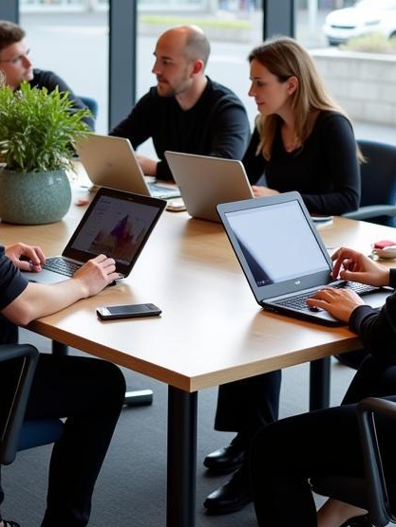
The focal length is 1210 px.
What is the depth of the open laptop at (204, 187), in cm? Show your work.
Opposite edges: (166, 153), (253, 197)
True size across the view ≈ 30.6 cm
Size in the image = sqrt((253 - 166)^2 + (197 - 153)^2) = 97 px
Depth = focal length * true size / size in the image = 1210 * 30.6 / 97 = 381.7 cm
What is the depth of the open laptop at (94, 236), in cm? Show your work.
Opposite edges: (23, 275), (165, 202)
True size across the view ≈ 42.8 cm
Size in the image = sqrt((165 - 23)^2 + (275 - 202)^2) = 160 px
Depth = focal length * true size / size in the image = 1210 * 42.8 / 160 = 323.7 cm
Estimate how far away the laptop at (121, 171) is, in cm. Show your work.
Opposite edges: (77, 138), (178, 196)
True size across the view ≈ 39.3 cm
Size in the image = sqrt((178 - 77)^2 + (196 - 138)^2) = 116 px
Depth = focal length * true size / size in the image = 1210 * 39.3 / 116 = 409.9 cm
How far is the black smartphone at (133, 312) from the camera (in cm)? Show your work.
Opposite edges: (96, 314), (161, 310)
True size across the view ≈ 15.1 cm
Size in the image = sqrt((161 - 96)^2 + (314 - 310)^2) = 65 px
Depth = focal length * true size / size in the image = 1210 * 15.1 / 65 = 281.1 cm
